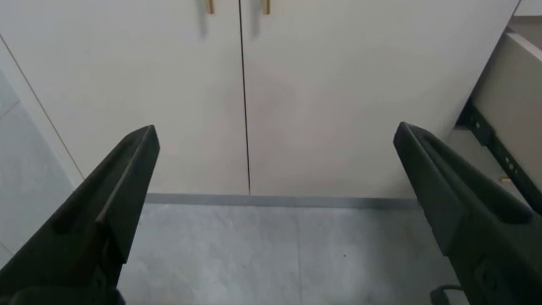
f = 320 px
1. Depth to the closed cupboard doors @ (x=335, y=66), please. (in centimetres) Tell me briefly.
About 56.0 centimetres.
2. Can you estimate how far pixel (x=521, y=144) is from pixel (x=528, y=25) in centimetres? Tell me briefly.
Close to 19.1 centimetres.
3. Q: distance between pixel (x=145, y=23) and pixel (x=233, y=34) in centimetres? Answer in a sentence.
The distance is about 14.3 centimetres.
